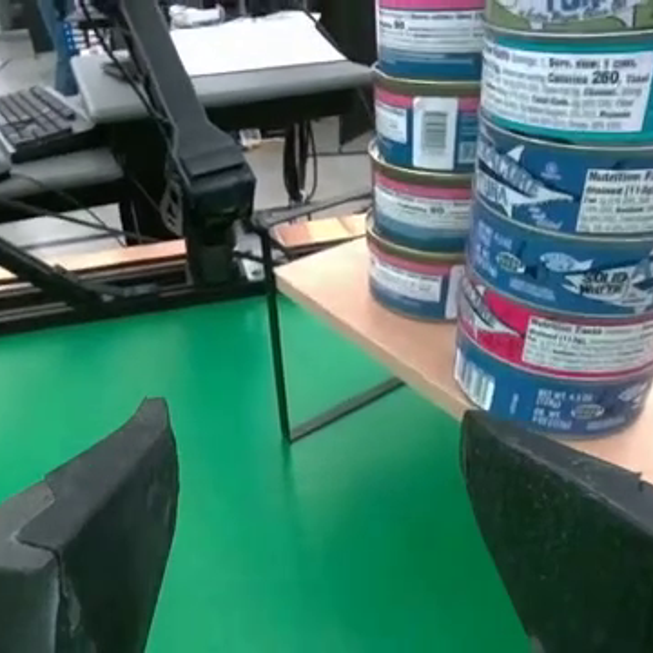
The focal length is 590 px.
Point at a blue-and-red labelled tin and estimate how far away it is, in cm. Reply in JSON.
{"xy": [427, 109], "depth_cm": 26.6}
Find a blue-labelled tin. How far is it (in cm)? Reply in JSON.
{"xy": [579, 274], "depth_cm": 20.1}
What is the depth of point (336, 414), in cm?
47.7
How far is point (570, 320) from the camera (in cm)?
21.1
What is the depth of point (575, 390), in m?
0.228
